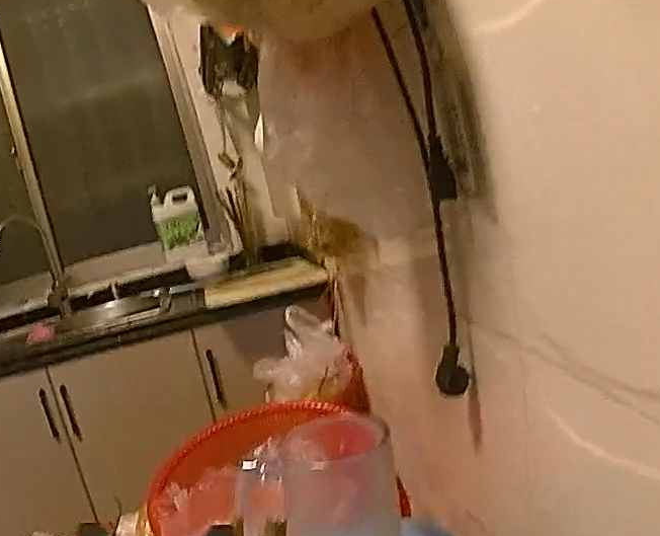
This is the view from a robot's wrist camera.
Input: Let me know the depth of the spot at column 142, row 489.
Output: 1.44 m
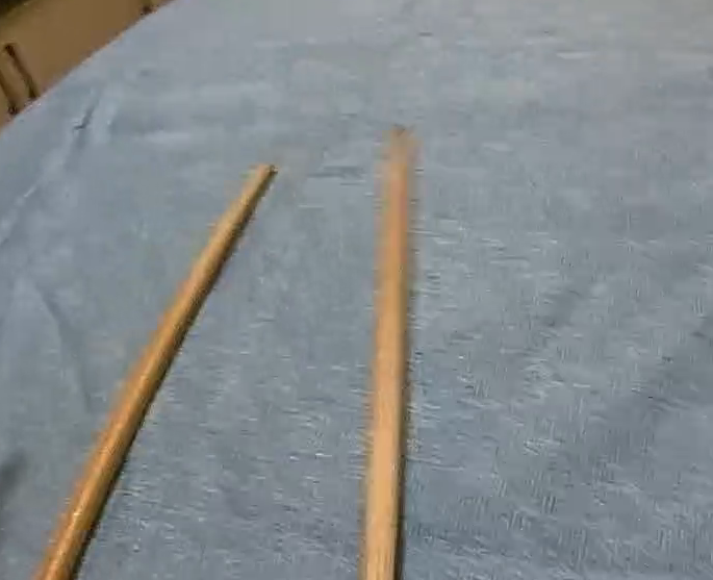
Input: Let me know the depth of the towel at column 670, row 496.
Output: 0.12 m
